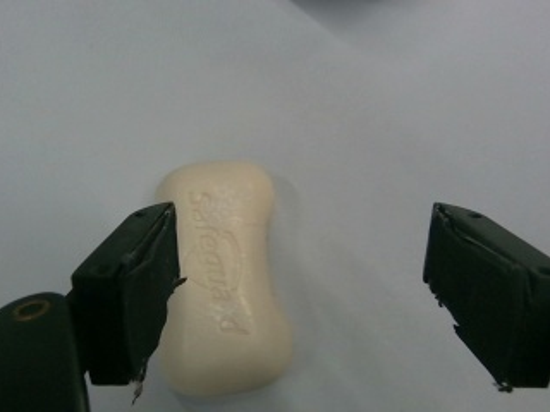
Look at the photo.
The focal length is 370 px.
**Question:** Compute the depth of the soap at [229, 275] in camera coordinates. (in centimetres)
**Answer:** 13.6 centimetres

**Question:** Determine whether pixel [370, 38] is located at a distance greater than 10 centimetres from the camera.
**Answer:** yes

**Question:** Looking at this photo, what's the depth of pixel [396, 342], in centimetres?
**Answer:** 16.3 centimetres

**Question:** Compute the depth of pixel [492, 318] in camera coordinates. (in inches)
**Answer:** 2.8 inches

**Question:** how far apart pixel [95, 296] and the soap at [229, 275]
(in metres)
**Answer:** 0.074 metres

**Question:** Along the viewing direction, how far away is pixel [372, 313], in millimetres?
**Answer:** 166 millimetres

